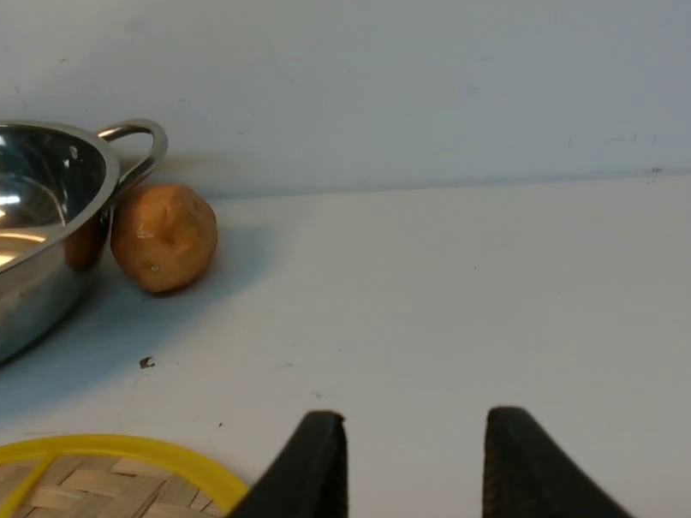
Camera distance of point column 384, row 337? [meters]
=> ~0.43 meters
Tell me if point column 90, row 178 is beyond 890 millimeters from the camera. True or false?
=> false
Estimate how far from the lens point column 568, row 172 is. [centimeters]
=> ~59 centimeters
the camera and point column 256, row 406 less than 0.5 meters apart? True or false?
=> true
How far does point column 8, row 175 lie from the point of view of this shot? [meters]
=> ~0.56 meters
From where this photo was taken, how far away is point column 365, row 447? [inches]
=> ~14 inches
